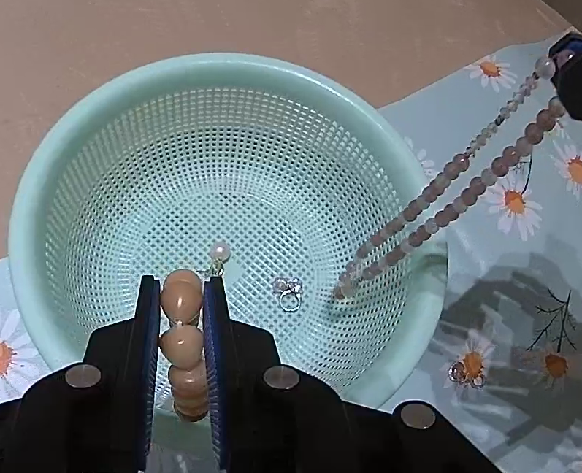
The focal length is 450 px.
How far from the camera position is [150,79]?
0.745 feet

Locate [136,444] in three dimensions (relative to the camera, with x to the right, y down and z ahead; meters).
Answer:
(-0.025, 0.037, 0.070)

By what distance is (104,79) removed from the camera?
1.043 ft

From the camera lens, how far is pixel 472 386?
0.888 ft

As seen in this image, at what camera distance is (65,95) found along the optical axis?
0.994ft

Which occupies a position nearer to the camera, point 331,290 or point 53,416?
point 53,416

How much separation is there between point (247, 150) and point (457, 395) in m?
0.214

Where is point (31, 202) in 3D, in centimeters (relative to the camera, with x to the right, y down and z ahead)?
(-11.7, -1.4, 18.1)

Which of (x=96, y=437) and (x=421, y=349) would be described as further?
(x=421, y=349)

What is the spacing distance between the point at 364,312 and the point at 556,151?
0.882ft

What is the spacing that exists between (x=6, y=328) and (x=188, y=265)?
0.377 ft

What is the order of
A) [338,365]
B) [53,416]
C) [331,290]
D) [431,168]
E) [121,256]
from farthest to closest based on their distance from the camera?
[431,168] > [331,290] > [121,256] > [338,365] > [53,416]

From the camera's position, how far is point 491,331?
290 mm

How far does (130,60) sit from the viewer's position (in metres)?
0.333

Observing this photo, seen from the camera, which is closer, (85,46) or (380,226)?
(380,226)

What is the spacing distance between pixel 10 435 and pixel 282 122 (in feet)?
0.793

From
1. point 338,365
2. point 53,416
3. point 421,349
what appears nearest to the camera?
point 53,416

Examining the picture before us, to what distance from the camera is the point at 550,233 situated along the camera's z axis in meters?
0.330

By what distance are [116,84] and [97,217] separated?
8.0 cm

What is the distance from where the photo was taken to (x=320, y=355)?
0.255m

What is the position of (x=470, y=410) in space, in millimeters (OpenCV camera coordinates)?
(122, 113, 263)

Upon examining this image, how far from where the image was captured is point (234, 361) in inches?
3.54

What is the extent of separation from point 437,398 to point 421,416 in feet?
0.685
